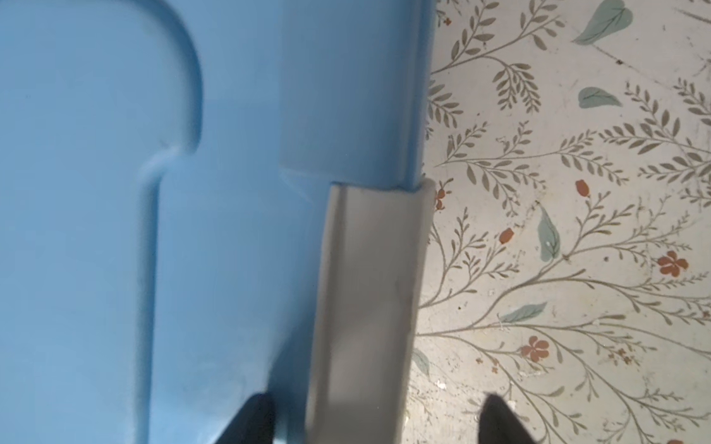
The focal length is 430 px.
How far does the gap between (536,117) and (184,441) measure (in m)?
0.22

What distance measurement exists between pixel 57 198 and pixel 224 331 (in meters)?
0.05

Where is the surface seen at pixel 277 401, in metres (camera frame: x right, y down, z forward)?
(-0.017, 0.036, 0.100)

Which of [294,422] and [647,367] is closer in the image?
[294,422]

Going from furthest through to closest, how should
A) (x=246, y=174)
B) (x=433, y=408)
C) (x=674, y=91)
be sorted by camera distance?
1. (x=433, y=408)
2. (x=674, y=91)
3. (x=246, y=174)

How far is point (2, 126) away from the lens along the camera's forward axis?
0.10 meters

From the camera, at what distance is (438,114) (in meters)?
0.25

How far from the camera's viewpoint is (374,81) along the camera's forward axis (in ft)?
0.25

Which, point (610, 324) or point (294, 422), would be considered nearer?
point (294, 422)

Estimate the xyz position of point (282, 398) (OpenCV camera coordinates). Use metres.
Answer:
(-0.016, 0.036, 0.100)

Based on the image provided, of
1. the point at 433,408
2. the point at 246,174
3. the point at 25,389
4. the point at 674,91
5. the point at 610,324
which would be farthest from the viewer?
the point at 433,408

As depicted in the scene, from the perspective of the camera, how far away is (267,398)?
0.317 ft

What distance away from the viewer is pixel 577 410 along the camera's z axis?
0.27m

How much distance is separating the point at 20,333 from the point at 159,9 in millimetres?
81

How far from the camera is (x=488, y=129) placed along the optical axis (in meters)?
0.24

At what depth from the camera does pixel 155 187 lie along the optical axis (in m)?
0.10

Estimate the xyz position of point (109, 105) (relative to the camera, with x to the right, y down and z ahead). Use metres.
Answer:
(-0.052, -0.024, 0.092)

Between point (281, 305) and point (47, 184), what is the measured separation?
0.06m

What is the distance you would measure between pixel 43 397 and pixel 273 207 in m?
0.08

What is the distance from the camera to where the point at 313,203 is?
8.8cm

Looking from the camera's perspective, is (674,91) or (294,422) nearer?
(294,422)

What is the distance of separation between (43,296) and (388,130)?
9.0 centimetres

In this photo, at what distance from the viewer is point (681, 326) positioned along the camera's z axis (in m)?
0.24
